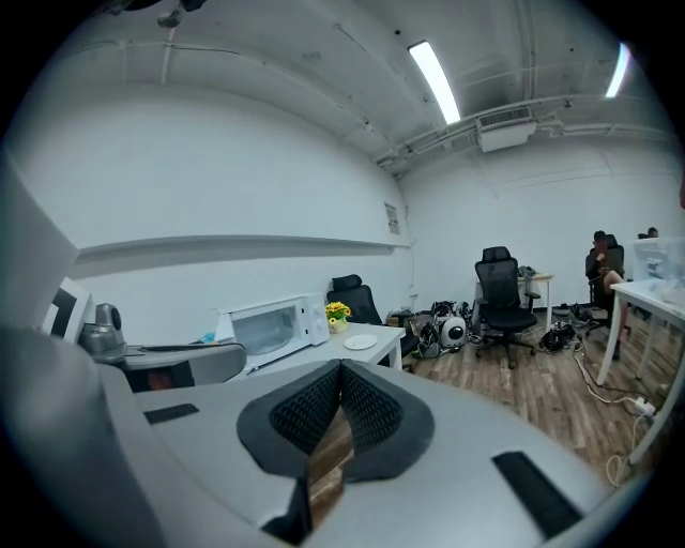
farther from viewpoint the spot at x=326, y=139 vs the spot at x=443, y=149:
The spot at x=443, y=149
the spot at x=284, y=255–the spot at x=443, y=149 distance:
11 ft
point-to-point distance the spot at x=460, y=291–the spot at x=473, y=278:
1 ft
